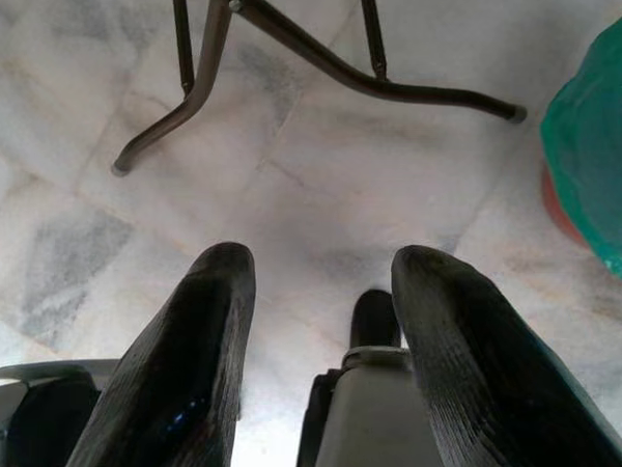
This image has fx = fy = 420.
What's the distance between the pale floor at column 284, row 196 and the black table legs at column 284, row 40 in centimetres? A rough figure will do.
30 centimeters
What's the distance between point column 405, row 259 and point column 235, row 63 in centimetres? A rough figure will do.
67 centimeters
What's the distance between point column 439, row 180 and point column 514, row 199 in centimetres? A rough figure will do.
11 centimeters
